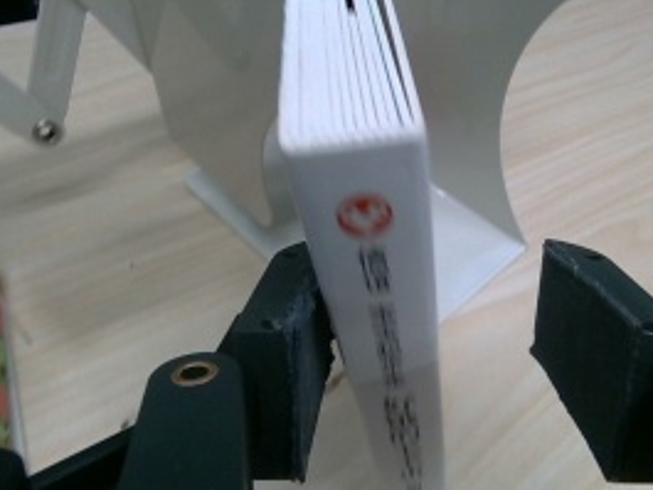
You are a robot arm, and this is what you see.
The picture puts the spot at pixel (356, 215) at a depth of 6.4 cm.
The direct distance between the white curved bookend at (459, 77) and the spot at pixel (550, 417) works out to 12.3 cm.
Between the spot at pixel (614, 382) and the white curved bookend at (459, 77), the greater distance from the camera belongs to the white curved bookend at (459, 77).
Given the spot at pixel (550, 417) and the spot at pixel (491, 180), the farther one from the lens is the spot at pixel (491, 180).
Relative to the camera, the spot at pixel (8, 407) sits at a depth of 17.3 cm.
The distance separating the spot at pixel (23, 400) and the spot at pixel (237, 274) is roughly 7.9 cm.
